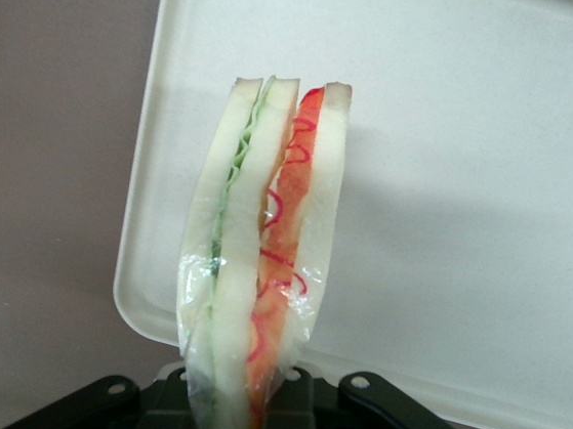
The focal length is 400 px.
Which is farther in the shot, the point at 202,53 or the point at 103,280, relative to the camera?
the point at 103,280

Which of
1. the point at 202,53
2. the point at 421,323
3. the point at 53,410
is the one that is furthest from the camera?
the point at 421,323

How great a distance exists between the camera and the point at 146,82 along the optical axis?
238mm

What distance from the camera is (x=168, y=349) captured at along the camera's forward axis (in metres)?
0.285

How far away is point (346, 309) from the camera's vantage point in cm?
26.5

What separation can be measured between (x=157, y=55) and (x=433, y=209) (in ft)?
0.618

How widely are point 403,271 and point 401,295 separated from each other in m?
0.017

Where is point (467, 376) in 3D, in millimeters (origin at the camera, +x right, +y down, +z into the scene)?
(124, 111, 274)

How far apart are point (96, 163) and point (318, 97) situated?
17.5cm

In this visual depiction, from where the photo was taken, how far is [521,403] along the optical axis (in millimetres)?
277

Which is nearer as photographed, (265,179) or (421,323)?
(265,179)

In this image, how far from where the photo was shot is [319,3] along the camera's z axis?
0.219 m

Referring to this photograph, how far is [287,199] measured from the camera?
125mm

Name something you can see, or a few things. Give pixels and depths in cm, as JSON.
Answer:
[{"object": "tray", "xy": [457, 171], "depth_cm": 23.9}, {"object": "sandwich", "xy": [257, 273], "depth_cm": 11.9}]

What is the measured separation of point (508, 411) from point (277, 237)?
0.257m

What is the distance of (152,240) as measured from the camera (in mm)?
261

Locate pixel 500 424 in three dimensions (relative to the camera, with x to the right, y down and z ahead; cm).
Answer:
(14.9, 14.7, 27.9)

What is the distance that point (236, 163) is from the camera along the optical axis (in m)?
0.130
